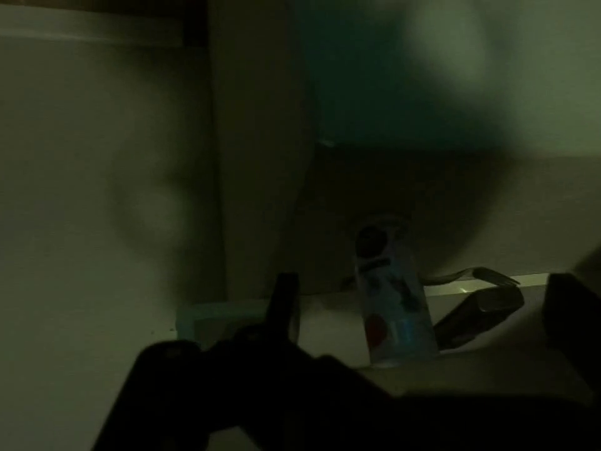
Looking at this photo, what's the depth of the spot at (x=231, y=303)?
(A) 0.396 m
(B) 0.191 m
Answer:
(A)
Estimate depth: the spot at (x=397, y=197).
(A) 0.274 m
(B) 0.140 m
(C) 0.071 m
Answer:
(A)
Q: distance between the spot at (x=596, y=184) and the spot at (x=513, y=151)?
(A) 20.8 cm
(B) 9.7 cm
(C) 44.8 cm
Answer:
(B)
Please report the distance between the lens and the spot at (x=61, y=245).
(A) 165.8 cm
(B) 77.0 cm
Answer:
(B)
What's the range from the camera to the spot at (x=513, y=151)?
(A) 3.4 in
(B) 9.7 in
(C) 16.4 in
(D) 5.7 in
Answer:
(B)
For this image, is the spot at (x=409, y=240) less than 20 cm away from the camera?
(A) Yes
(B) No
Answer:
(B)
